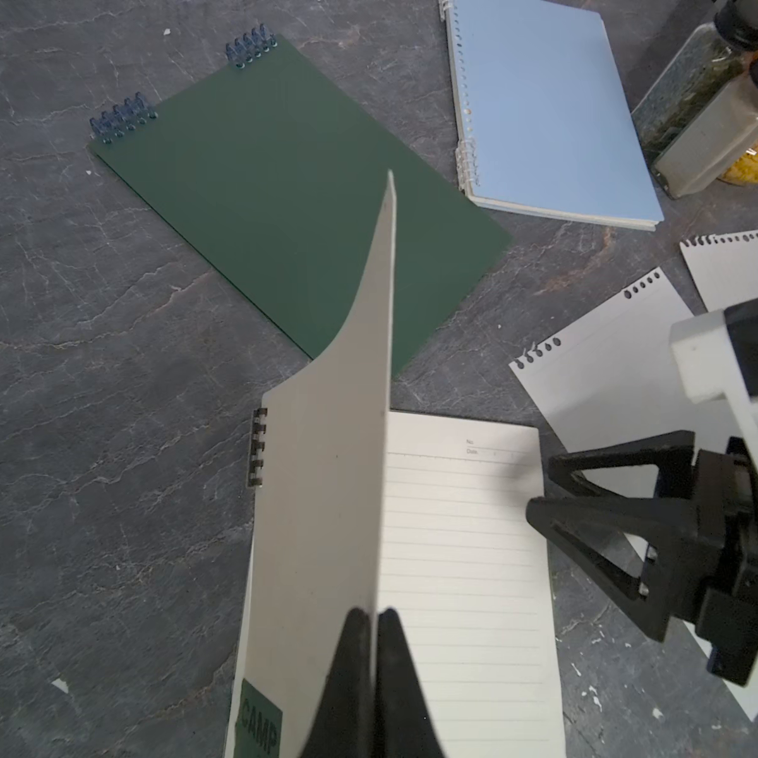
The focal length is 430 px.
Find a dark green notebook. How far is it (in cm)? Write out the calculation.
Position in the image: (261, 159)
Endpoints: (182, 92), (441, 323)
Size in pixels = sqrt((441 - 182)**2 + (323 - 92)**2) = 347 px
Physical size ~ 26.2 cm
Depth = focal length * physical size / size in pixels = 430 * 26.2 / 347 = 32.5 cm
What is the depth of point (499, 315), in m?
0.32
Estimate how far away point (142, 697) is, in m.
0.21
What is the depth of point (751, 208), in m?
0.42
